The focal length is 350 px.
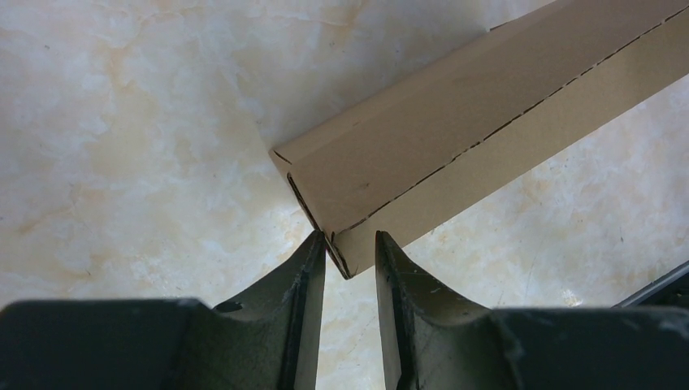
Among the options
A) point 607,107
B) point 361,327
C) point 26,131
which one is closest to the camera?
point 607,107

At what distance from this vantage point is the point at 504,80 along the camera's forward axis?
18.4 centimetres

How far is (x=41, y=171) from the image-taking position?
0.287 m

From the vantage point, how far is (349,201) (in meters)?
0.158

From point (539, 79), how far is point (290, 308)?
16.7cm

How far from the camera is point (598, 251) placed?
45.0 cm

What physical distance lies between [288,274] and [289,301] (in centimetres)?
2.1

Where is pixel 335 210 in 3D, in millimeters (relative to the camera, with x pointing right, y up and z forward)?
(-6, -7, 158)

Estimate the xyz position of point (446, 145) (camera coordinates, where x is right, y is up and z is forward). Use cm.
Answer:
(4.4, 2.3, 16.1)

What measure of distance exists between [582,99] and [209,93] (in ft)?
0.920

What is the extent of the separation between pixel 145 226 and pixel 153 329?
327 mm

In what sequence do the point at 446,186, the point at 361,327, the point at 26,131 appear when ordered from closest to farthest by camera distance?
the point at 446,186, the point at 26,131, the point at 361,327

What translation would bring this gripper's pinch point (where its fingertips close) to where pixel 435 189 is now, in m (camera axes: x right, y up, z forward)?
(0.038, 0.022, 0.007)

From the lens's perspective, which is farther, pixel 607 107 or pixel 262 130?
pixel 262 130

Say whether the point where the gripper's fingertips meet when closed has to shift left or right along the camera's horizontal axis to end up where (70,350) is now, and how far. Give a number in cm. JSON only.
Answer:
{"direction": "left", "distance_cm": 2.4}

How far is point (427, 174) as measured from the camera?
15.3 centimetres

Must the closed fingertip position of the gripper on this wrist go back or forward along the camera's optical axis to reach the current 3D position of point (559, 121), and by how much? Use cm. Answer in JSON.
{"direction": "forward", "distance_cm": 2.1}

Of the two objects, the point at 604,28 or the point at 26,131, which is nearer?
the point at 604,28

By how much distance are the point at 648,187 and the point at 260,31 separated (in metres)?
0.512

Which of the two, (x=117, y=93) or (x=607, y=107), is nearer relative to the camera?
(x=607, y=107)

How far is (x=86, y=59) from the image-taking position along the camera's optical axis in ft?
0.931

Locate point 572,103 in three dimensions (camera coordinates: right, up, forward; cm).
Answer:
(10.7, 4.4, 16.8)

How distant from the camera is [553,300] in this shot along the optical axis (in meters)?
0.443

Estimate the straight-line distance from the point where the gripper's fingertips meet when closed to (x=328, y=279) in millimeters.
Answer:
226

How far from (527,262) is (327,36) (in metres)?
0.344

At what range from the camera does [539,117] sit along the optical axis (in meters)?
0.162

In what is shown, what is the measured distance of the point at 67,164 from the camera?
0.954 ft
